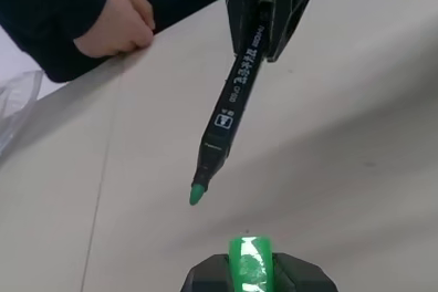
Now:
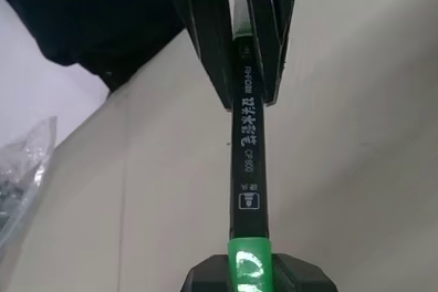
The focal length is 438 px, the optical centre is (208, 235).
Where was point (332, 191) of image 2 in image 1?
[332, 200]
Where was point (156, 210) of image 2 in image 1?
[141, 186]
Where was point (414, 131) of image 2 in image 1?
[420, 158]
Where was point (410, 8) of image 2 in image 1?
[429, 44]
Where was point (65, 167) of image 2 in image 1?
[42, 125]
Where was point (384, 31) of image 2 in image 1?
[401, 60]
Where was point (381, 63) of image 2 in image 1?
[394, 89]
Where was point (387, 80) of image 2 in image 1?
[399, 106]
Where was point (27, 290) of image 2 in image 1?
out of view
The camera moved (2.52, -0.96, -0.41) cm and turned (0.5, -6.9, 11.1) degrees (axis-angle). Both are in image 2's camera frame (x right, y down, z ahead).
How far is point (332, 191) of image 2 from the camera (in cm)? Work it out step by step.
Same point in image 1: (332, 200)
Lens distortion: small
Without the rotation = (332, 200) rotated by (-0.5, 6.9, -11.1) degrees = (382, 173)
Shift in x = 382 − 332 = 50 px
Pixels from centre = 382 − 208 = 174 px
Depth = (focal length × move right − pixels from centre × move ahead) ÷ shift = (438 × 2.52 − 174 × (-0.41)) ÷ 50 = (1103.76 − (-71.34)) ÷ 50 = 1175.1 ÷ 50 = 23.5 cm
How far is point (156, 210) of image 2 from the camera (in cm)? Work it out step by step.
Same point in image 1: (141, 186)
Lens distortion: small
Without the rotation = (141, 186) rotated by (-0.5, 6.9, -11.1) degrees = (186, 199)
Shift in x = 186 − 156 = 30 px
Pixels from centre = 186 − 208 = -22 px
Depth = (focal length × move right − pixels from centre × move ahead) ÷ shift = (438 × 2.52 − (-22) × (-0.41)) ÷ 30 = (1103.76 − 9.02) ÷ 30 = 1094.74 ÷ 30 = 36.5 cm
